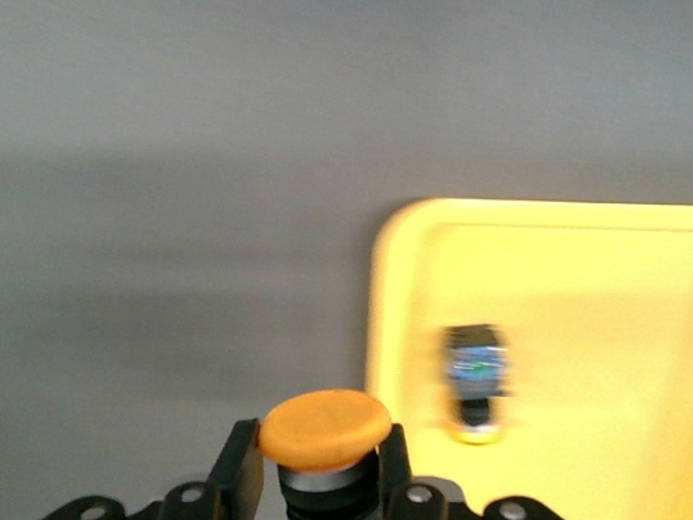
**The surface at (x=609, y=381): less than 27 centimetres from camera?**
no

**What is the depth value of the surface at (x=190, y=403)? (in cm) Answer in a sentence.**
It's 38.2 centimetres away.

**So is the surface at (x=443, y=126) further from the camera than 77 centimetres, would you say?**
no

**Camera distance of the surface at (x=278, y=43)? (in cm) Answer in a sentence.**
I'd say 30.0 centimetres.

**From the camera, how far is the surface at (x=96, y=40)? (in cm) Tell me briefly.**
About 29.9 centimetres.

**Report the depth value at the surface at (x=495, y=56). (in cm) Tell me briefly.**
30.4 centimetres.

